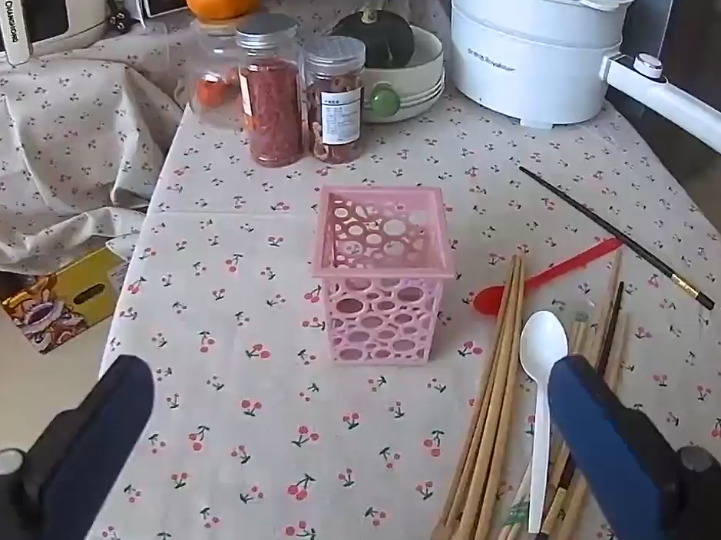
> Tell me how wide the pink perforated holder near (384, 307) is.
2.9 inches
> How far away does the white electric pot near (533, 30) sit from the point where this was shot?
17.5 inches
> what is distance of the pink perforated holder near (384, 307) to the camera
10.7 inches
